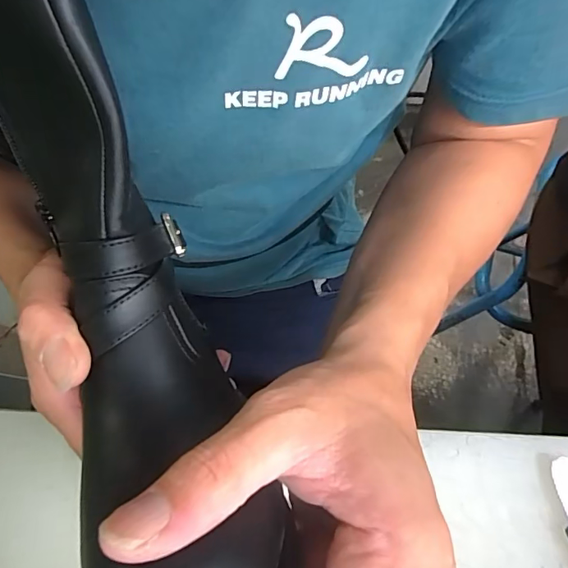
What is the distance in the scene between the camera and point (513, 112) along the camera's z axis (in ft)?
0.978

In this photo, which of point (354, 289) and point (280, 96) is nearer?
point (280, 96)

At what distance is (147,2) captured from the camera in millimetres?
198

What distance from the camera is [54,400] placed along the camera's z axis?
8.31 inches

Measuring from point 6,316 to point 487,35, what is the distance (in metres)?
1.224

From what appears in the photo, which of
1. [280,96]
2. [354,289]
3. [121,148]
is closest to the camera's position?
[121,148]

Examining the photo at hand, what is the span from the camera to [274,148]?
27.7cm

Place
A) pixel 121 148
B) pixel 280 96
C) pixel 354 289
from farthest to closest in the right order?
pixel 354 289, pixel 280 96, pixel 121 148

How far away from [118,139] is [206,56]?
0.256ft

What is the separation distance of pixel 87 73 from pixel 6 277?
16.3cm

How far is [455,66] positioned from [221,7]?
0.140 meters

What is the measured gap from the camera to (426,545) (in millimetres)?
138

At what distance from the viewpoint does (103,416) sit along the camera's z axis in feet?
0.589

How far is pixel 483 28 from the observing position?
25.1 centimetres

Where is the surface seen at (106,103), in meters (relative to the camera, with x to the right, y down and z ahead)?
(-0.063, -0.062, 0.158)

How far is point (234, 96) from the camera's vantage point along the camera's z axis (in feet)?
0.798

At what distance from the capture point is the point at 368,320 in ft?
0.734

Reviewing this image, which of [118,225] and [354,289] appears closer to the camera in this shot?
[118,225]

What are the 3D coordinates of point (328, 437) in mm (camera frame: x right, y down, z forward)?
(13, 53, 159)

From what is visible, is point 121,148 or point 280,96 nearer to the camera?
point 121,148

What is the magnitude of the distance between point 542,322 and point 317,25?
0.577 meters

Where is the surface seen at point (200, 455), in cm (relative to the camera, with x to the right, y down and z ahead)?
(-2.6, 5.2, 13.5)

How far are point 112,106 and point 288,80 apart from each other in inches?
4.14
